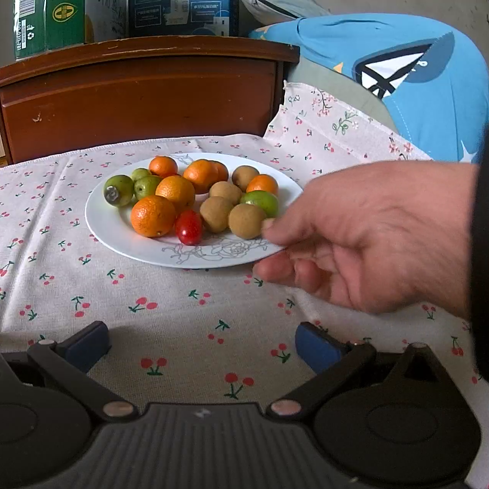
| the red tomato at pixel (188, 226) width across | 0.02m |
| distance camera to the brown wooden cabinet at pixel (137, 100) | 0.36m |
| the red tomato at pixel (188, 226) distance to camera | 0.20m |
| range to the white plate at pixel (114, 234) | 0.21m |
